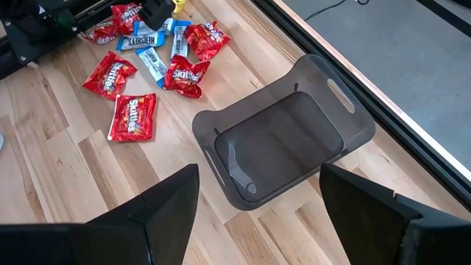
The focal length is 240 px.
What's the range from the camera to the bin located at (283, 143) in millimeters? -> 366 mm or so.
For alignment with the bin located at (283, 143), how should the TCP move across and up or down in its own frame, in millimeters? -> It's 55 mm to the right and 89 mm down.
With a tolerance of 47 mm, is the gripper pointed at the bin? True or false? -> false
